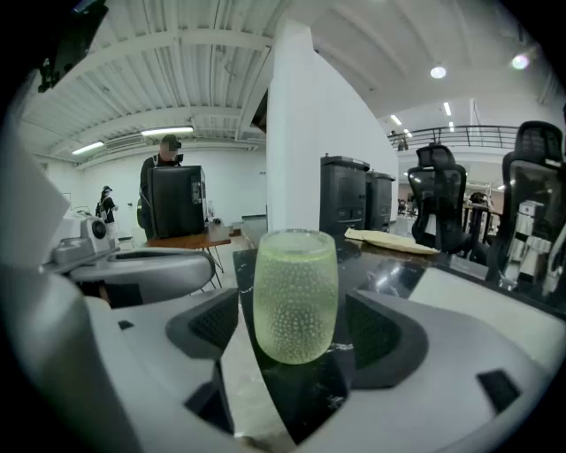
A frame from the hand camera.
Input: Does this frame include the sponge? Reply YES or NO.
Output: NO
Input: Out of the spot at pixel column 343, row 257 and the spot at pixel column 341, row 273, which is closer in?
Output: spot at pixel column 341, row 273
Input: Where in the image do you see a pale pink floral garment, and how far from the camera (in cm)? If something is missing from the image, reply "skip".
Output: skip
